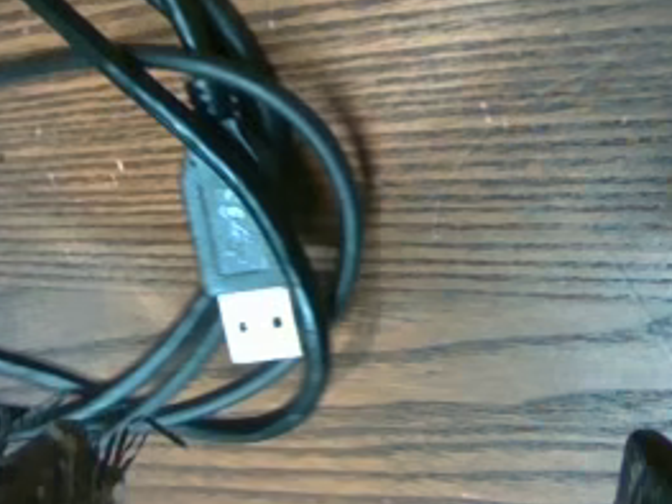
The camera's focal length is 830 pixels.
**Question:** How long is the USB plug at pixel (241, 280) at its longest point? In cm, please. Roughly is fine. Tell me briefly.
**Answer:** The overall length of the USB plug at pixel (241, 280) works out to 4 cm.

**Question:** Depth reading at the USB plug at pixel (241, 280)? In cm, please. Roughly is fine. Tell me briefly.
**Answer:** The distance between the lens and the USB plug at pixel (241, 280) is 14 cm.

